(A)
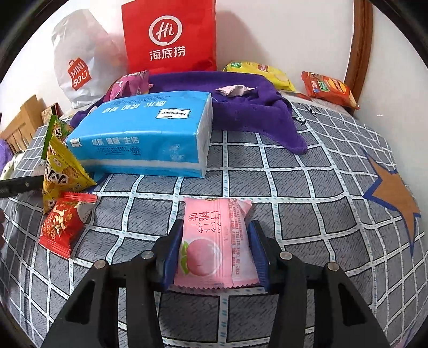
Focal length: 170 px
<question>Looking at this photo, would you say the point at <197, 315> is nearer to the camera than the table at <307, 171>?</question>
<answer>Yes.</answer>
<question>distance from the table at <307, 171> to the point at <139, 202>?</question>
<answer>17 centimeters.</answer>
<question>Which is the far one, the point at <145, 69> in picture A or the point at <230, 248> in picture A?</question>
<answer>The point at <145, 69> in picture A.</answer>
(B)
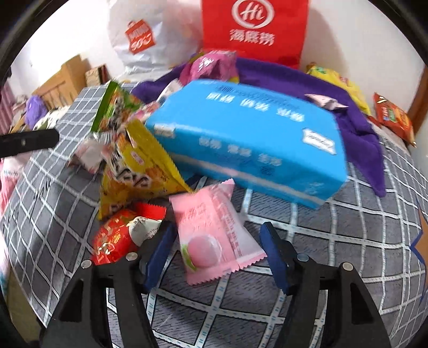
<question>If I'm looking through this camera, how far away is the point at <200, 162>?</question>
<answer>13 centimeters.</answer>
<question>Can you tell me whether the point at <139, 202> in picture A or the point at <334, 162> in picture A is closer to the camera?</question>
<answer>The point at <139, 202> in picture A.</answer>
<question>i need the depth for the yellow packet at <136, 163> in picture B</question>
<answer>10 centimeters.</answer>
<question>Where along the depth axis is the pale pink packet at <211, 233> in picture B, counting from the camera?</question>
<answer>10 centimeters.</answer>
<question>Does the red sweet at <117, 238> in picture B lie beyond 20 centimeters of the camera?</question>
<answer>No.</answer>
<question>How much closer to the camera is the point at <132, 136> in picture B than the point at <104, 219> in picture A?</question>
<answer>3 centimeters.</answer>
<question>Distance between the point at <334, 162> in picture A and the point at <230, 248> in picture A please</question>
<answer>17 centimeters.</answer>
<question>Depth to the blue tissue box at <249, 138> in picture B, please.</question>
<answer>10 centimeters.</answer>
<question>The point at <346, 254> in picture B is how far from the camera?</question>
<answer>10 centimeters.</answer>
